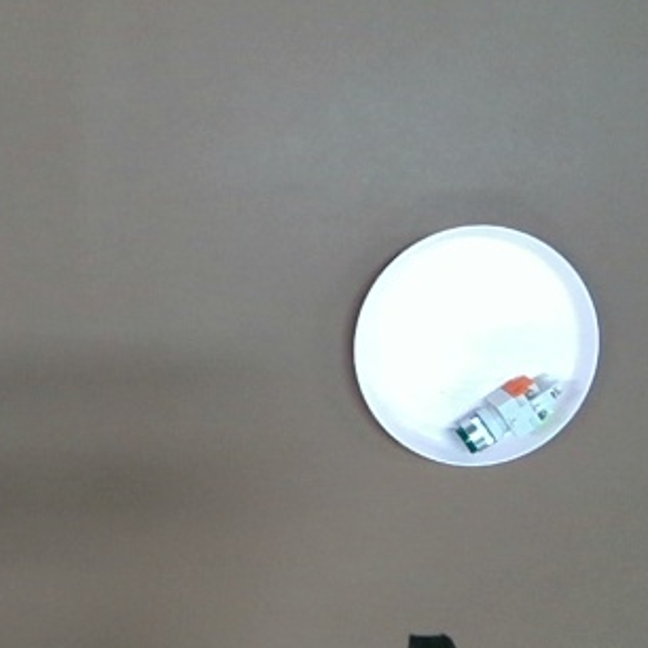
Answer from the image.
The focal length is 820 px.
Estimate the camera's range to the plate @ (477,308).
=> Roughly 62.9 cm
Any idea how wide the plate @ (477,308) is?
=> Roughly 18.5 cm
